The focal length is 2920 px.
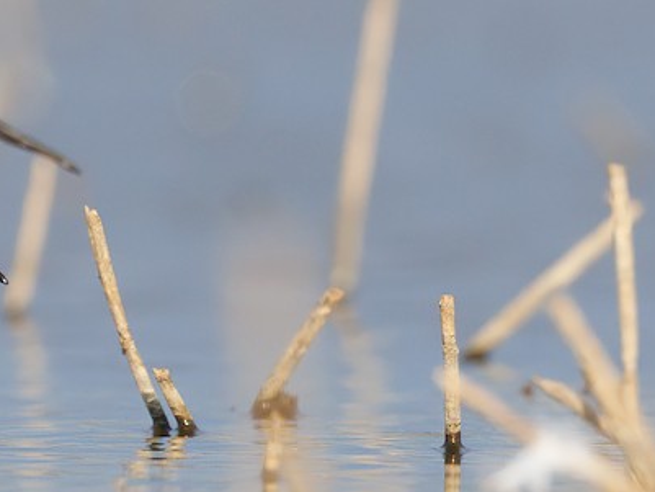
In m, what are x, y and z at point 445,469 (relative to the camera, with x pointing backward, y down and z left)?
(-9.72, 0.74, -0.39)

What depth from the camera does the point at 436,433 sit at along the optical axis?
10519 mm

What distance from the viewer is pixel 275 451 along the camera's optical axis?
886cm

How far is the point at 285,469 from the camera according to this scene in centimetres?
903

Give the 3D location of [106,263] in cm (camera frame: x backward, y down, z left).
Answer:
(-1038, 6, 78)

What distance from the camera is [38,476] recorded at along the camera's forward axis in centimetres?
955

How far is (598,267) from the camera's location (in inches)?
593

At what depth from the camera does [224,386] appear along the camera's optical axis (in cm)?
1162

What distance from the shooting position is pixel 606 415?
807 cm

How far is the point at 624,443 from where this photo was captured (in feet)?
26.1

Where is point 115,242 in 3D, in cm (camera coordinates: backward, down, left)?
(-1586, -2, 115)

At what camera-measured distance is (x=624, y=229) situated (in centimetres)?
964
